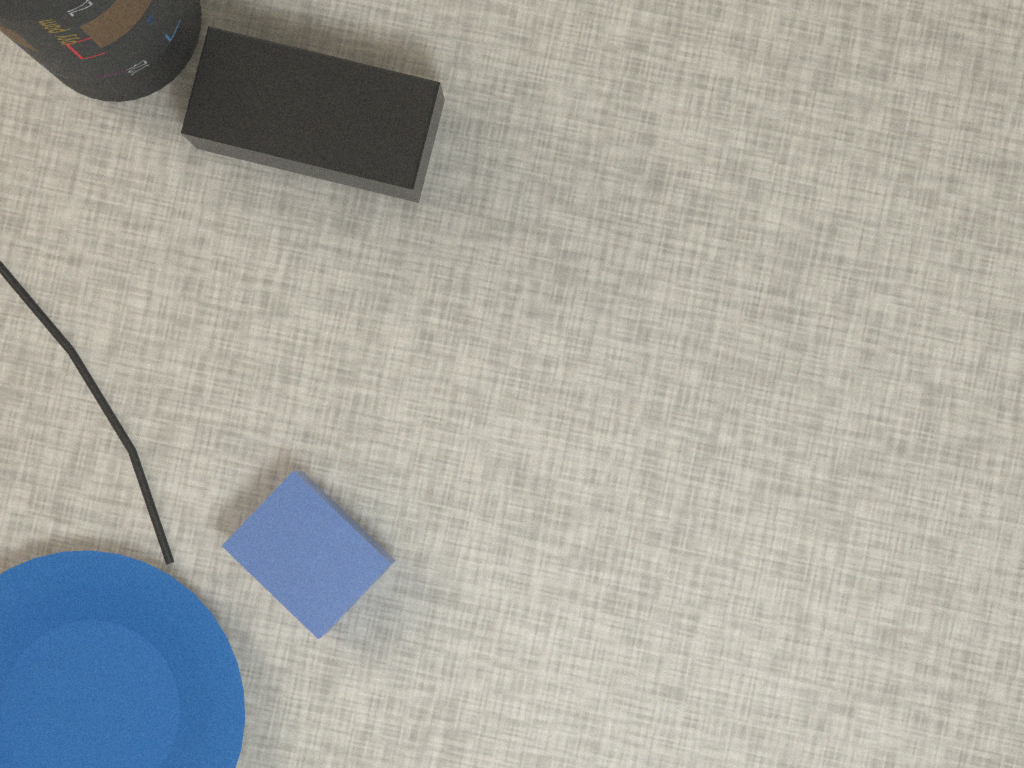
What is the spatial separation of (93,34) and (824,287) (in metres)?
0.331

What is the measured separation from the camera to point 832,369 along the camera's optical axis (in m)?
0.835

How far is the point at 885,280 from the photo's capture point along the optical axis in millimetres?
837

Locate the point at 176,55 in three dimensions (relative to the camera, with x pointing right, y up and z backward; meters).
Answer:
(-0.146, 0.143, -0.825)

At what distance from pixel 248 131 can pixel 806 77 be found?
0.813ft

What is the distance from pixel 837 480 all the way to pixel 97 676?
0.336 metres

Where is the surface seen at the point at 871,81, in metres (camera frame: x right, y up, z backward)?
(0.160, 0.135, -0.842)

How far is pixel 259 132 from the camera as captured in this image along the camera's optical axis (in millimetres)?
804

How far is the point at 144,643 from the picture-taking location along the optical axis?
82.9 cm

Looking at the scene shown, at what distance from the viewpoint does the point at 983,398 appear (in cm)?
83.4

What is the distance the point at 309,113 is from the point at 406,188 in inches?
2.05

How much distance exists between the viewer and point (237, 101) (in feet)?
2.640

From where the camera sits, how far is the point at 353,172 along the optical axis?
0.802m

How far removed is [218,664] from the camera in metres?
0.816
